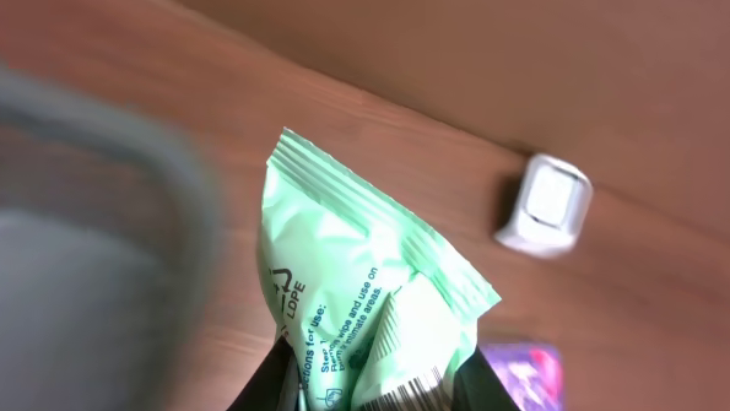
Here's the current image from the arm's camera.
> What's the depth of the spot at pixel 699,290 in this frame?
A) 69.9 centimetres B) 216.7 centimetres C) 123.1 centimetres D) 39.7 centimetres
A
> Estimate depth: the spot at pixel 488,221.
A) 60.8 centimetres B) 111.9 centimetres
A
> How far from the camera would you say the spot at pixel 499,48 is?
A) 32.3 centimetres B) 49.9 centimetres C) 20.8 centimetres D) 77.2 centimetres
B
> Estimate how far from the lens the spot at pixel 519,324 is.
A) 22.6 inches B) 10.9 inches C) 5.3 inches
A
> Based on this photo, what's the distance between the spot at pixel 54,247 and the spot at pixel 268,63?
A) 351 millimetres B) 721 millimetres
A
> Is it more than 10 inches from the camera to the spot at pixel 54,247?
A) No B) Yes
B
